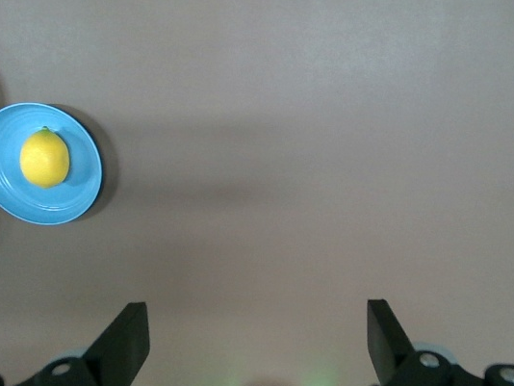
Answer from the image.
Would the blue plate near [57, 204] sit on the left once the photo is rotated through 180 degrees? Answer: no
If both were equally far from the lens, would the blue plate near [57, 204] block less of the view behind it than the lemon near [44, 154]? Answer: no
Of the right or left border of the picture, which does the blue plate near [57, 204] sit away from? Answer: right
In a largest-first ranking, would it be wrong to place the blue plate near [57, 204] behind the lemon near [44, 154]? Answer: yes
